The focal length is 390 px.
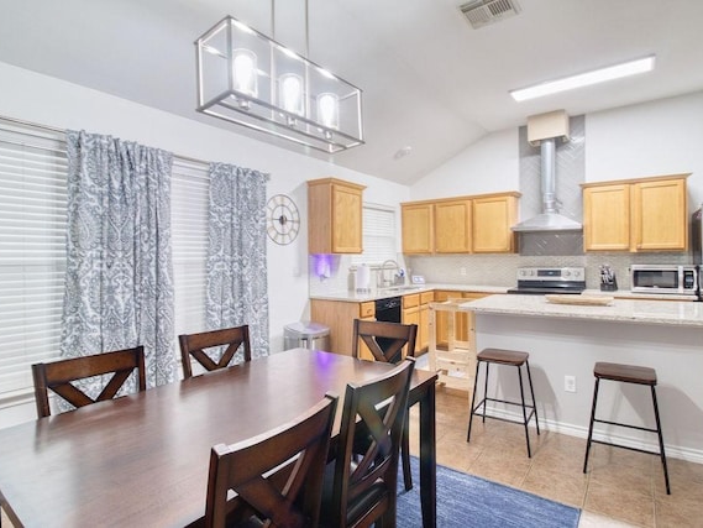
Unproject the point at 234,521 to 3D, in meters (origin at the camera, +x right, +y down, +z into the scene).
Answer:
(-0.32, 0.70, 1.05)

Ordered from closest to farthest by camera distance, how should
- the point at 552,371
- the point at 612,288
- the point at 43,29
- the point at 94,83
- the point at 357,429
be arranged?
the point at 357,429, the point at 43,29, the point at 94,83, the point at 552,371, the point at 612,288

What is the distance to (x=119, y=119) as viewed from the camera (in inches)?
112

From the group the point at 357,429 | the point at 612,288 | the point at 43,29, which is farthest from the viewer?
the point at 612,288

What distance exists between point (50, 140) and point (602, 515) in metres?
4.01

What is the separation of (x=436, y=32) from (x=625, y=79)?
243cm

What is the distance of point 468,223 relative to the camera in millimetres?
5843

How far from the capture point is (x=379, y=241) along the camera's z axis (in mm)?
6126

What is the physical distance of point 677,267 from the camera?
4.38 m

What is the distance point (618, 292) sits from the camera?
482 centimetres

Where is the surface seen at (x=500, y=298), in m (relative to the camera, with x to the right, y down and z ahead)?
(1.39, 0.32, 3.67)

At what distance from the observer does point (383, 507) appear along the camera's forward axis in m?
1.53

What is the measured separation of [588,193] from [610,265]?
980 mm

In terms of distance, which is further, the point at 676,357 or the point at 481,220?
the point at 481,220

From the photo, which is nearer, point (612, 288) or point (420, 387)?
point (420, 387)

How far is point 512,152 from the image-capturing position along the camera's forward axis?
5788 millimetres

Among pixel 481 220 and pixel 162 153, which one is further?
pixel 481 220

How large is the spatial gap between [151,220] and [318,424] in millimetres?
2463

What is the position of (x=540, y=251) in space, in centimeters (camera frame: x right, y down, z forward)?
(268, -18, 563)

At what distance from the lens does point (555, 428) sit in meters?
3.12

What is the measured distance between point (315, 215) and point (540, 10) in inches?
109

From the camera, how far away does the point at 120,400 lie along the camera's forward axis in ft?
5.63

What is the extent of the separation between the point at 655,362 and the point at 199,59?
337 cm
